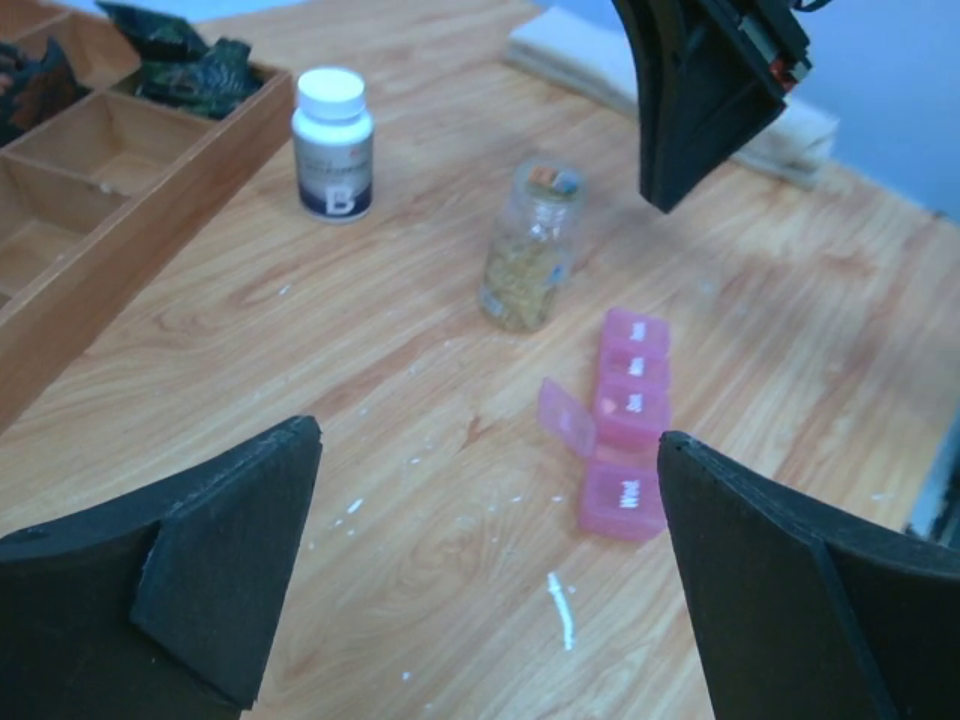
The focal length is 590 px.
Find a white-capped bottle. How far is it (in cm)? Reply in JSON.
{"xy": [332, 123], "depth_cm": 35.2}
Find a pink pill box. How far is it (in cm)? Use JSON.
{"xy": [615, 435], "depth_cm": 31.1}
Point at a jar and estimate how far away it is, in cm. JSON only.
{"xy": [531, 254], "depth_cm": 32.4}
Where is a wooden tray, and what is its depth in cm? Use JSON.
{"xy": [71, 254], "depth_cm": 28.5}
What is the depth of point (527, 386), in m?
0.34
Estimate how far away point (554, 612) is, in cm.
26.2
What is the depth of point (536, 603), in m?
0.26
